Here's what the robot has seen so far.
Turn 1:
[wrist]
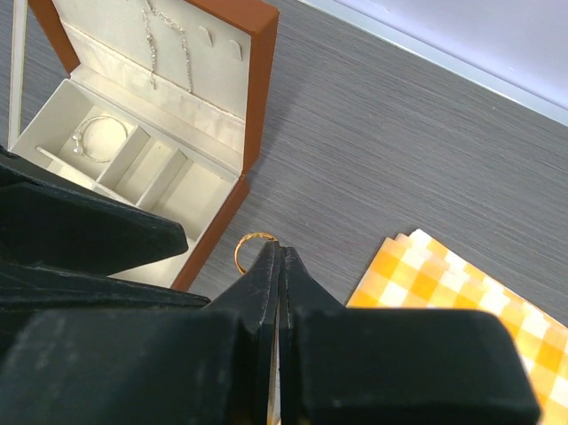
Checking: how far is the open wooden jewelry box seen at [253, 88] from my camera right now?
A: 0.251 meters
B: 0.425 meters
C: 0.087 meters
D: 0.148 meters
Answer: A
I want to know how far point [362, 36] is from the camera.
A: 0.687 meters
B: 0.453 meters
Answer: B
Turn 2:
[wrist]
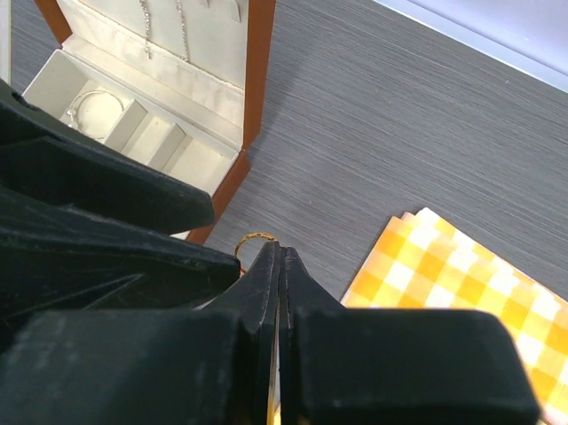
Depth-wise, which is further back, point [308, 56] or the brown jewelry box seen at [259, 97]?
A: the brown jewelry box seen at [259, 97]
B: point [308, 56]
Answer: B
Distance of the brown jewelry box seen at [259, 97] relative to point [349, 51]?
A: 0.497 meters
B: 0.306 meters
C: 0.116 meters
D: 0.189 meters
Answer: D
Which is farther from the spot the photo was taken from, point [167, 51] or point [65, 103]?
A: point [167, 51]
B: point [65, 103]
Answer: B
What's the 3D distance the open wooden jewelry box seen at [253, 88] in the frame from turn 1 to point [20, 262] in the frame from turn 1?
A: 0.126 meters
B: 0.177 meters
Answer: B
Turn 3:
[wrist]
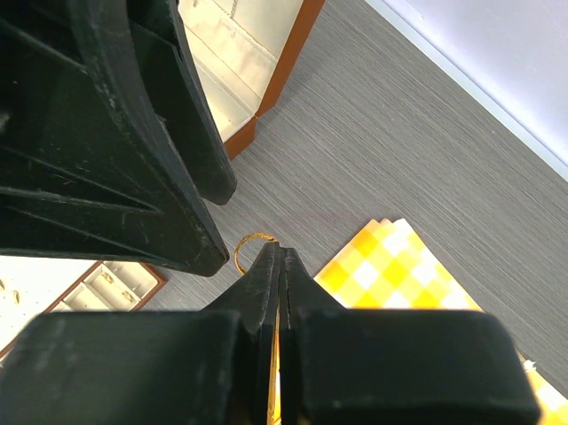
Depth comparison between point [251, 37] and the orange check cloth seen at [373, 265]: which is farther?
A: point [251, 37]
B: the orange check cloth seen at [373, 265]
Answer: B
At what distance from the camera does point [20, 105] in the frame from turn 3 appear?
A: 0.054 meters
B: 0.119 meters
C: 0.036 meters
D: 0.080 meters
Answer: D
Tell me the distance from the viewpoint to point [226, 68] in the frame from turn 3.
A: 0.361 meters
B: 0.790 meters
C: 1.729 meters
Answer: A
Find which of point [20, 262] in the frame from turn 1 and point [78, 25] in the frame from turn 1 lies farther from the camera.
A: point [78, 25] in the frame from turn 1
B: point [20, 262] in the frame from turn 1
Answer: A
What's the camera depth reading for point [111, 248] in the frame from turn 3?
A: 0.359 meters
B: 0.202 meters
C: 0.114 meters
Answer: C
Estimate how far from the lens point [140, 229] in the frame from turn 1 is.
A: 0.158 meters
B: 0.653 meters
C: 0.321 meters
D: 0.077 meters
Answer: A
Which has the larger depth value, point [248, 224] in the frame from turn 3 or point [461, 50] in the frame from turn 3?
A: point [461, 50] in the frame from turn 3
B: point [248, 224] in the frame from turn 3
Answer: A
